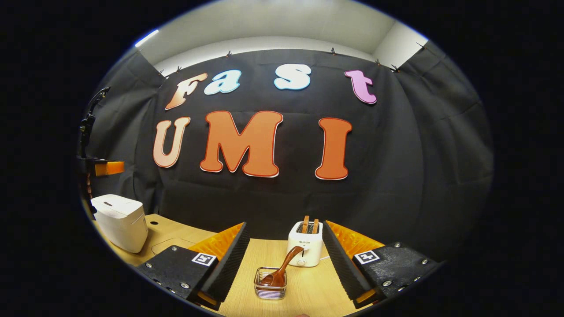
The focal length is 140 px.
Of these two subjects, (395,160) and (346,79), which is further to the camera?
(346,79)

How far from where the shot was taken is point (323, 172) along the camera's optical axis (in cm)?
59.3

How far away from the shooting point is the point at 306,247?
37.5 cm

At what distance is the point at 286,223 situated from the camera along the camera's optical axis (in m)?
0.603

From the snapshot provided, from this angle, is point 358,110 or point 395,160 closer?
point 395,160

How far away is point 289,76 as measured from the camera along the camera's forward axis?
2.036 feet

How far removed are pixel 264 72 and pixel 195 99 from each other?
0.413m

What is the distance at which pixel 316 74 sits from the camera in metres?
0.624

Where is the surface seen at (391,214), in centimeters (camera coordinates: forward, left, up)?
(49.5, -52.4, -28.8)

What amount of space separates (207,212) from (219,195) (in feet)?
0.453

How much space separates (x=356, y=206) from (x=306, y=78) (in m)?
0.794

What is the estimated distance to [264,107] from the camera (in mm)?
601

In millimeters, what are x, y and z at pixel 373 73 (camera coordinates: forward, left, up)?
(649, -633, 706)

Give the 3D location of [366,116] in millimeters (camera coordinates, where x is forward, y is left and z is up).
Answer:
(614, -433, 275)

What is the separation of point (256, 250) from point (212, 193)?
1.185 ft

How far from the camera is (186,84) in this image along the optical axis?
1.978 ft

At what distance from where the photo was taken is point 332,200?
1.959 feet

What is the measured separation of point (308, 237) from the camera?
15.79 inches

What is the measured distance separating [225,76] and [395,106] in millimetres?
1024

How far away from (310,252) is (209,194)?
0.519m
